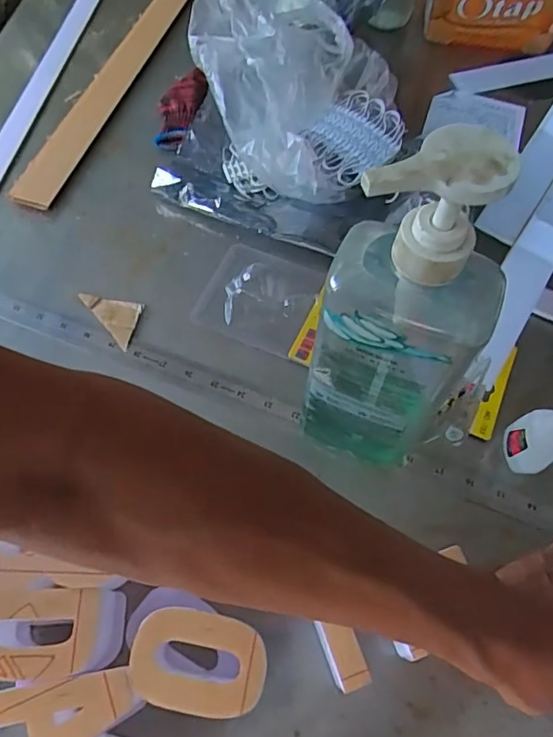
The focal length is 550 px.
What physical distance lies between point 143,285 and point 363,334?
1.009 feet

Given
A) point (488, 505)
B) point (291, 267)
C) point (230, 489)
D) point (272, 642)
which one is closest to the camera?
point (230, 489)

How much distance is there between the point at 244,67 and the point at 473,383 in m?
0.387

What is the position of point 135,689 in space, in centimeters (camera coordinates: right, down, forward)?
(-8.7, 19.9, 33.8)

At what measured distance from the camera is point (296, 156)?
1.734ft

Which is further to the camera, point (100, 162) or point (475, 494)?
point (100, 162)

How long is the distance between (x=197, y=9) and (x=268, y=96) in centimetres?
13.8

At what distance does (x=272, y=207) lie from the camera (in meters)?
0.573

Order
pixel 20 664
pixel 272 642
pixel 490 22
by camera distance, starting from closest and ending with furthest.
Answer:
pixel 20 664 < pixel 272 642 < pixel 490 22

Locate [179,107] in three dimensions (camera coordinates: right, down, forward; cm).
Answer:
(-11.0, -29.7, 62.1)

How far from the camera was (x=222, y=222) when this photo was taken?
1.818 feet

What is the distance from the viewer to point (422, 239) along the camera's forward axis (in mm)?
247

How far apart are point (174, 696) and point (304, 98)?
0.539 metres

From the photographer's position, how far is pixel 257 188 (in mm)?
568

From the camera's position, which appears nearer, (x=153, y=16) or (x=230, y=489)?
(x=230, y=489)

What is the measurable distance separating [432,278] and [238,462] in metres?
0.123

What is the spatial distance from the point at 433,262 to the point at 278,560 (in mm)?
149

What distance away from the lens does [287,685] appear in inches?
14.89

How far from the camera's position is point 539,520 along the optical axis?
17.06 inches

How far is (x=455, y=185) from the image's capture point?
208 millimetres

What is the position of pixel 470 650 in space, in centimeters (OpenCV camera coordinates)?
(9.7, 14.1, 27.2)

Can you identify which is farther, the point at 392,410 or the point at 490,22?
the point at 490,22

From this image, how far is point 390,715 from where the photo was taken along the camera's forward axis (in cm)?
37.1
